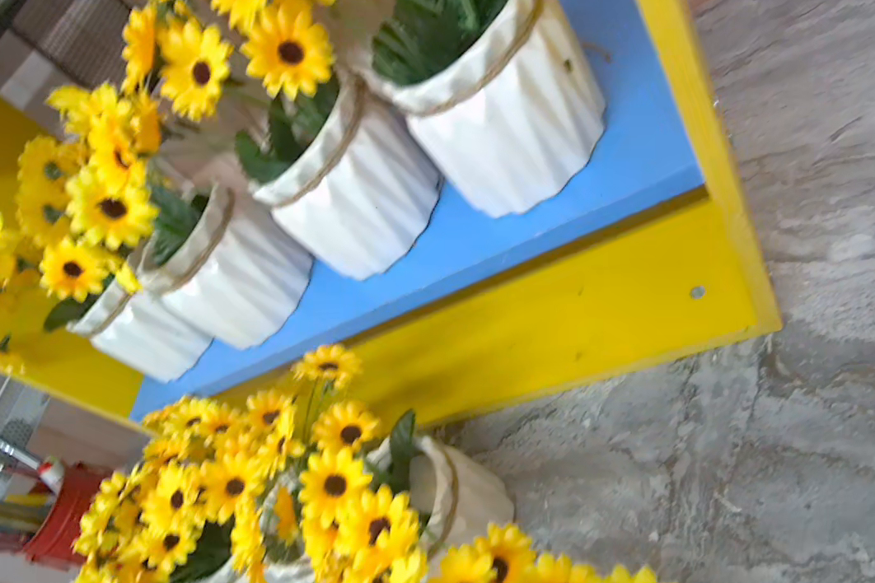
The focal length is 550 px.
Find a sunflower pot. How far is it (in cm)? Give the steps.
Pixel: (351, 198)
Edges: (310, 144), (417, 237)
Size in the image = sqrt((417 - 310)^2 + (237 - 144)^2) = 142 px
Real size: about 7.9 cm
Distance = focal length * real size / size in the image = 550 * 7.9 / 142 = 30.6 cm
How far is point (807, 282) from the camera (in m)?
0.347
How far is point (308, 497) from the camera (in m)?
0.283
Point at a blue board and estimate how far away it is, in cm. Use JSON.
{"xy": [642, 170], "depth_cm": 26.6}
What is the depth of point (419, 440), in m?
0.362
